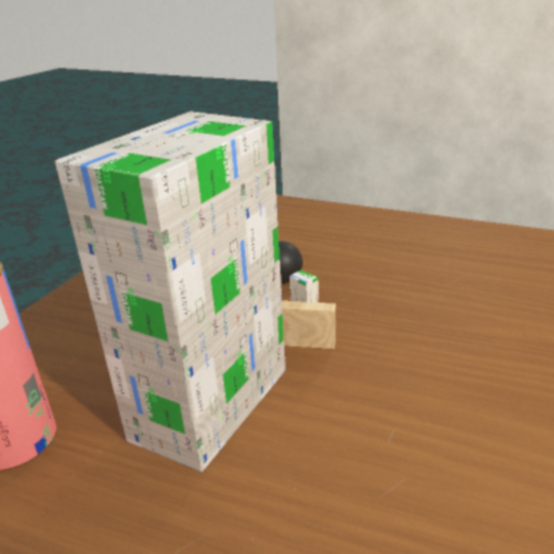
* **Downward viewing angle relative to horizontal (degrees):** 30°
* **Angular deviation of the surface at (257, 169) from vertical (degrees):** 0°
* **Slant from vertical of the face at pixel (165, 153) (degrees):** 90°
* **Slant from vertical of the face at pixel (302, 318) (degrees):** 0°
